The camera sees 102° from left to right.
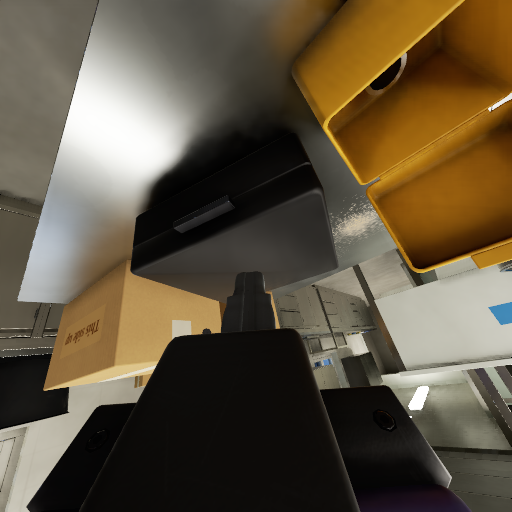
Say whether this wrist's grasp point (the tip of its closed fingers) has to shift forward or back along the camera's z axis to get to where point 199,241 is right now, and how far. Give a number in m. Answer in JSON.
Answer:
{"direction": "forward", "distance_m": 0.078}

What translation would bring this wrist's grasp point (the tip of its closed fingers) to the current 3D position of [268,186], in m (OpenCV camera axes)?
(0.019, -0.098, 0.062)

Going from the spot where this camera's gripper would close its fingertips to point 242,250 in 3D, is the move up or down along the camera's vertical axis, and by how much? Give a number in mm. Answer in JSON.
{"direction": "up", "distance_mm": 28}

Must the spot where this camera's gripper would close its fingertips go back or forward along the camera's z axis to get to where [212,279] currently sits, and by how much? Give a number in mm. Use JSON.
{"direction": "forward", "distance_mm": 179}

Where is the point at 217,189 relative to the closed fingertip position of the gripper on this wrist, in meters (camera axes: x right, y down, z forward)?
(-0.045, -0.106, 0.096)

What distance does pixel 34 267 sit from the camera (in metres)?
0.390

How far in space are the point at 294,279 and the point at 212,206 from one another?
254 mm

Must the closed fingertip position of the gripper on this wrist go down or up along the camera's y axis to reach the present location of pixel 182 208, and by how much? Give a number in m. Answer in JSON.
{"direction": "up", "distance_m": 0.085}

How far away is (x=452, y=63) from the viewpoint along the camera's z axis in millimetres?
188

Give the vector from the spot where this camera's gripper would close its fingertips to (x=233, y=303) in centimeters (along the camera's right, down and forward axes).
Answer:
(-0.9, 0.7, -4.7)

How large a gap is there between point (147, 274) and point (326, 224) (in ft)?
0.831

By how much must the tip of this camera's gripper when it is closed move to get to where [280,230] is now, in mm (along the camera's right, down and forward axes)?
(35, -52, 87)

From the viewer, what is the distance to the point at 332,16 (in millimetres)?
170

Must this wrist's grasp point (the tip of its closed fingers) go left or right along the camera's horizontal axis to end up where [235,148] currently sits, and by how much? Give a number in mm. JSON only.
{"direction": "left", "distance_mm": 21}

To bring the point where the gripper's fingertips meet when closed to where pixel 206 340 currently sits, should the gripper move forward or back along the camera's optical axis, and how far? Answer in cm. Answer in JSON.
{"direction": "back", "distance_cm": 12.1}

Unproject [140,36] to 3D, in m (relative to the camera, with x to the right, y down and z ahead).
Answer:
(-0.090, -0.171, 0.160)

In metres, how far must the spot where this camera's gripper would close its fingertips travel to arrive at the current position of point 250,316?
0.061

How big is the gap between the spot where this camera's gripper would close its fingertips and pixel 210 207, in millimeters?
110

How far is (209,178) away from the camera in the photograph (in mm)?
279

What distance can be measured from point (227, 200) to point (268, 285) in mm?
242
